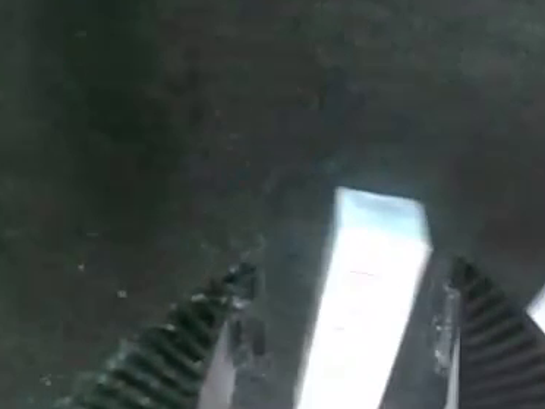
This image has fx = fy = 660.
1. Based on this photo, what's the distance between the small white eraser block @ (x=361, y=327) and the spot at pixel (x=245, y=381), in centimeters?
Around 4.4 centimeters, point to point.
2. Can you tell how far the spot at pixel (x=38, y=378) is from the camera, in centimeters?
Its depth is about 17.3 centimeters.
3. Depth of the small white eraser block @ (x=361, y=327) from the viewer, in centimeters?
Maybe 13.5 centimeters.
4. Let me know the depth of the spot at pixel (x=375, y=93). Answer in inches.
That's 4.9 inches.
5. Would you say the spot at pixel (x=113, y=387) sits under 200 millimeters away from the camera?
yes
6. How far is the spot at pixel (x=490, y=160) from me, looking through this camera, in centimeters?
Maybe 12.9 centimeters.
